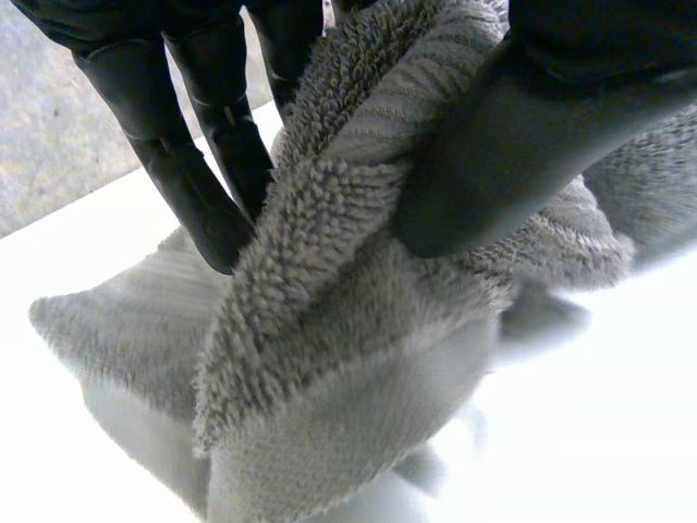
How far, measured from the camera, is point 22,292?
35.4cm

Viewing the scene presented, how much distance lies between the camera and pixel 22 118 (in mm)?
496

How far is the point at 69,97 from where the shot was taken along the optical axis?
0.515 m

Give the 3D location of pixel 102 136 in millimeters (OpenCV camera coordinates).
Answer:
(-319, -166, 549)

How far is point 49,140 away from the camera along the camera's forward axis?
517 millimetres

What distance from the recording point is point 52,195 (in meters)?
0.535

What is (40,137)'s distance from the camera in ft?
1.677

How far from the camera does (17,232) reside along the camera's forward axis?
520mm

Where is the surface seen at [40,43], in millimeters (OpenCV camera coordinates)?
(-353, -254, 485)

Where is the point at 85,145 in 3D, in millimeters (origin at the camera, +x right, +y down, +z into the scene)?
(-336, -153, 540)

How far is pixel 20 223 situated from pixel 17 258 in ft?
0.399

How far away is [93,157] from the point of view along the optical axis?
549 mm

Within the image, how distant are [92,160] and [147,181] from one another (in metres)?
0.108

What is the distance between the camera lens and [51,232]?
0.469 meters
